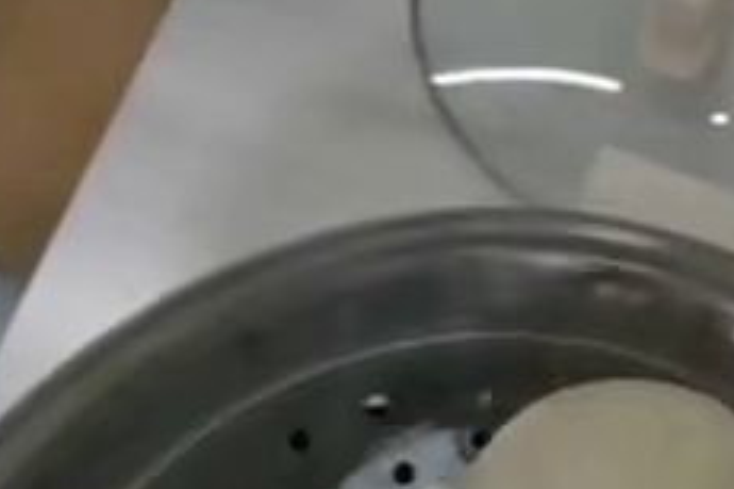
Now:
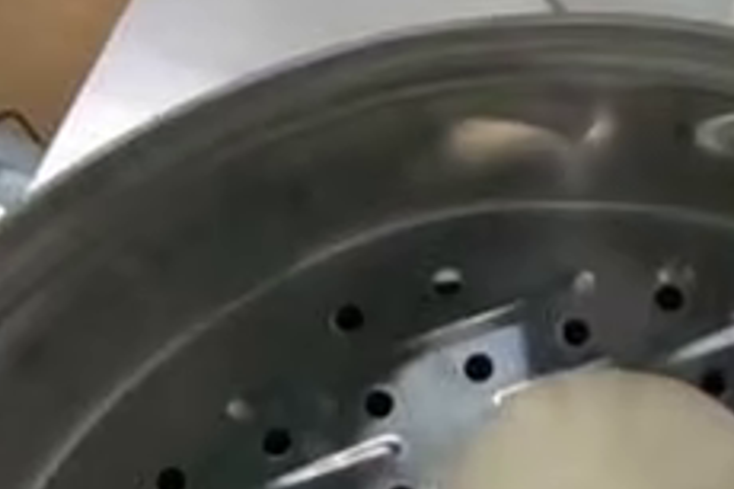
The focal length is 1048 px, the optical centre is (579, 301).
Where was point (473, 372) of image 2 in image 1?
[400, 477]
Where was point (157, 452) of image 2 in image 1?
out of view
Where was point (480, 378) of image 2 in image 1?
[405, 482]
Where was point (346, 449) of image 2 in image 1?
out of view
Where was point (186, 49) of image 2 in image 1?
[144, 201]
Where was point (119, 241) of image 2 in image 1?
[118, 397]
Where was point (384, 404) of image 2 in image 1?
out of view
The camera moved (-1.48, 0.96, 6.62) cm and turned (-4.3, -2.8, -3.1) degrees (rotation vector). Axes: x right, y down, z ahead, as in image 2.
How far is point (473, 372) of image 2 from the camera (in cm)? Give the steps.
Match in image 1: (400, 477)
Lens distortion: small
With the camera's turn undone = (400, 477) rotated by (4.3, 2.8, 3.1) degrees = (447, 388)
Parallax in x = 447 - 473 = -26 px
Pixels from centre = 447 - 579 = -132 px
Depth = (focal length * move right - pixels from centre * move ahead) / parallax = (1048 * (-1.48) - (-132) * 6.62) / (-26) = (-1551.04 - (-873.84)) / (-26) = -677.2 / (-26) = 26.0 cm
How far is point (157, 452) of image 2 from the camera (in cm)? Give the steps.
Match in image 1: out of view, so can't triangulate
Depth by eye ~ 24.0 cm
